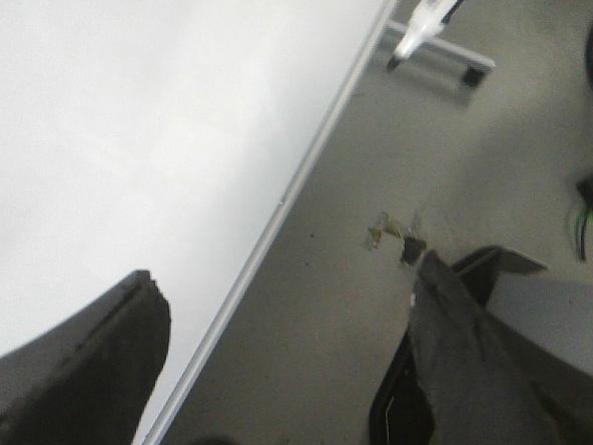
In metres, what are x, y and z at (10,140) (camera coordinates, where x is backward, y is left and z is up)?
(-0.301, 0.177, 0.050)

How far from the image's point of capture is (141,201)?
0.375m

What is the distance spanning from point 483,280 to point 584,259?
0.993ft

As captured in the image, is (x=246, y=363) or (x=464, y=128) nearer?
(x=246, y=363)

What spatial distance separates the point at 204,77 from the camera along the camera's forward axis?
15.15 inches

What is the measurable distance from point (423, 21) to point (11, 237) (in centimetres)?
27.9

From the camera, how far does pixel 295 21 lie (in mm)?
436

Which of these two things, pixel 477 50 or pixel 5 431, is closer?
pixel 5 431

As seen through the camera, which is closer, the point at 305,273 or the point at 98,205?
the point at 98,205

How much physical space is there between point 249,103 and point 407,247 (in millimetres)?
812

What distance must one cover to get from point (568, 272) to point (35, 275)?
1104 mm

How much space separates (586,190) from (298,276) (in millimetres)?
689

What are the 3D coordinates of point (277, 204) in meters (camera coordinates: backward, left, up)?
(-0.482, 0.018, 0.017)

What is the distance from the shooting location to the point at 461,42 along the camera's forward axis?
126.9 centimetres

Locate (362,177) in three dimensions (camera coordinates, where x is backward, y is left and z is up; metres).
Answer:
(-1.209, -0.162, 0.110)

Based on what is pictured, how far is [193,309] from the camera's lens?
44.1 cm

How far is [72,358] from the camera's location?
0.078 metres

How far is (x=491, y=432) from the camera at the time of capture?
3.25 inches

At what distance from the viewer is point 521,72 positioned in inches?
48.65

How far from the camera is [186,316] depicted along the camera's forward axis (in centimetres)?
43.7

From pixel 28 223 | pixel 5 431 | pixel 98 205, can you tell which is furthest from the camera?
pixel 98 205

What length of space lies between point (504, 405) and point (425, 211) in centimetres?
113.3

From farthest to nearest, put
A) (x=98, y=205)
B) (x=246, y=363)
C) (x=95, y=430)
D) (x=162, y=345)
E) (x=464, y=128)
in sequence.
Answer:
(x=464, y=128), (x=246, y=363), (x=98, y=205), (x=162, y=345), (x=95, y=430)
